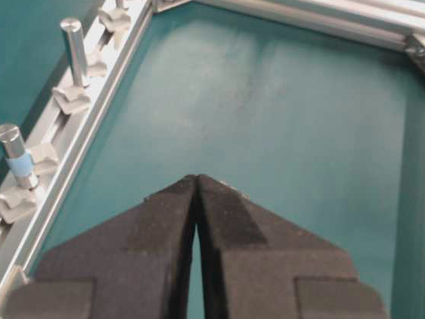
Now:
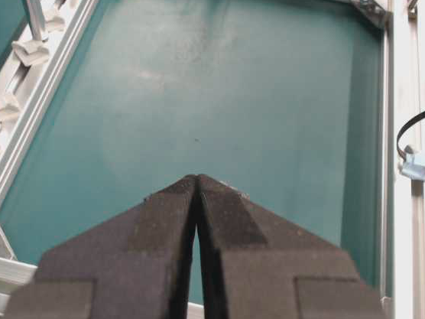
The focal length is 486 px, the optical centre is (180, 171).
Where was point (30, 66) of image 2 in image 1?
[70, 115]
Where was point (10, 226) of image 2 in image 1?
hidden
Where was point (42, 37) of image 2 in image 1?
[83, 83]
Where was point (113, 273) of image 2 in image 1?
on the gripper
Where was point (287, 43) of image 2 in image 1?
[336, 94]
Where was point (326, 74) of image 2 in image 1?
[377, 130]
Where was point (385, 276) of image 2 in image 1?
out of view
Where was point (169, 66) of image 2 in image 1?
[212, 114]
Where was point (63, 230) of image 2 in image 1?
hidden
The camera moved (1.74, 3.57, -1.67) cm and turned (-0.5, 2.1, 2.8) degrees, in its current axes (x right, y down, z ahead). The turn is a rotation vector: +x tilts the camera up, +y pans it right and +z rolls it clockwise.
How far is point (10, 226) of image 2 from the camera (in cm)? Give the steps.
In image 1: hidden, so can't triangulate
Estimated depth: about 30.4 cm
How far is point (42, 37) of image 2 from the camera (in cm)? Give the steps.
In image 1: (83, 83)
Lens distortion: small
With the camera's turn undone = (83, 83) rotated by (0.5, -2.1, -2.8) degrees = (60, 83)
Disparity in y = 83 - 37 = 46 px
Pixels from centre = 83 - 171 = -88 px
Depth = (focal length * move down - pixels from centre * move ahead) / disparity = (486 * 3.57 - (-88) * (-1.67)) / 46 = (1735.02 - 146.96) / 46 = 1588.06 / 46 = 34.5 cm
